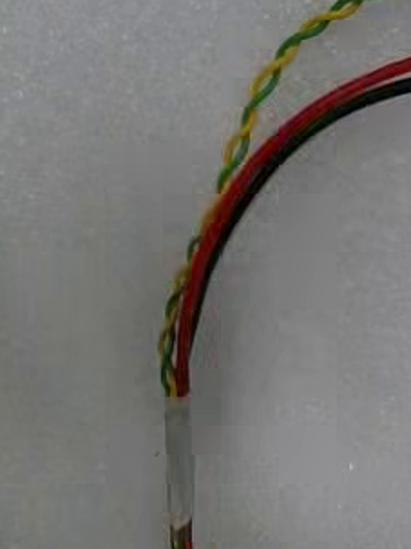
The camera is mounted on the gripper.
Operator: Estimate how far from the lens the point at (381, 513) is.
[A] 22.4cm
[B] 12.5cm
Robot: [B]
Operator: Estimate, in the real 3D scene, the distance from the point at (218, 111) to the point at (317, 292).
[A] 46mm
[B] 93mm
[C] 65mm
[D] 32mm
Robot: [D]
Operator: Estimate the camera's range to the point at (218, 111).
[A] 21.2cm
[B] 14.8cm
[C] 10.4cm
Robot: [C]
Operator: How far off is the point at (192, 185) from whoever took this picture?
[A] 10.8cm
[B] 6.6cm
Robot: [A]
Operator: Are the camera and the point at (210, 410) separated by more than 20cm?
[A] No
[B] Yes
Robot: [A]
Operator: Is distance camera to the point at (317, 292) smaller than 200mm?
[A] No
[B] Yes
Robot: [B]
